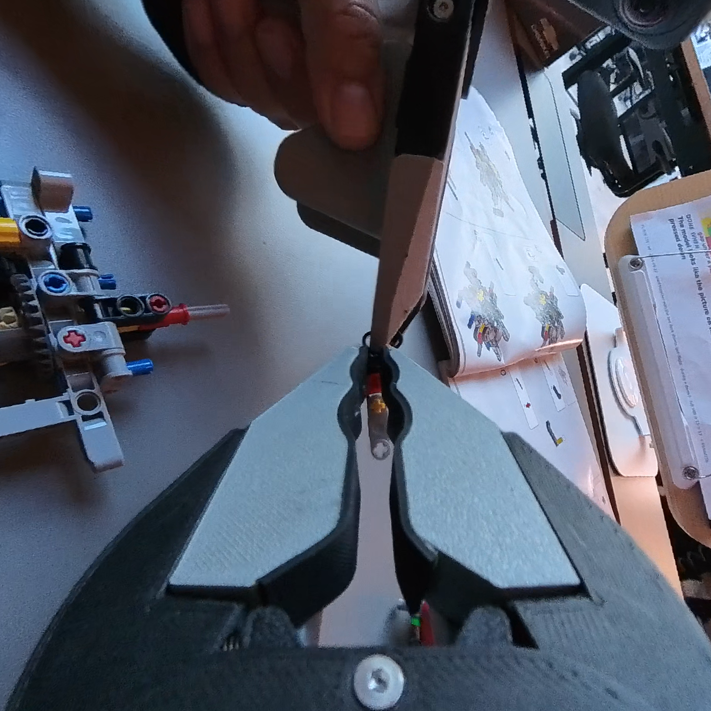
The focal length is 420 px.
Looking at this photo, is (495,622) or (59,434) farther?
(59,434)

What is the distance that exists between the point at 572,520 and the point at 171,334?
0.479 feet

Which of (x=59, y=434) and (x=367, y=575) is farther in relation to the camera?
(x=367, y=575)

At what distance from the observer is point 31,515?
0.121 metres

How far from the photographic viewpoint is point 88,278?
0.127m

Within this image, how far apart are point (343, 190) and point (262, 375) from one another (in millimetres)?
81

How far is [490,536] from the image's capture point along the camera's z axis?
6.8cm

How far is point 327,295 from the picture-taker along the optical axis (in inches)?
8.78

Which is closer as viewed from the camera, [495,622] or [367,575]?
[495,622]

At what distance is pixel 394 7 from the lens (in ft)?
0.482

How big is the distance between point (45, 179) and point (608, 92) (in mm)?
2691

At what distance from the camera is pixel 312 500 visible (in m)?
0.077

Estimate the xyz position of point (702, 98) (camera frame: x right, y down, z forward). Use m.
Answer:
(1.205, -0.875, 1.487)

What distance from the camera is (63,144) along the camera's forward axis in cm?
16.0

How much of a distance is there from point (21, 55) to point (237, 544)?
187mm

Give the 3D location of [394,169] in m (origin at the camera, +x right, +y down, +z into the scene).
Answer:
(0.013, -0.056, 0.136)

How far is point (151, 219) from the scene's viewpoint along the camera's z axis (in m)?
0.173
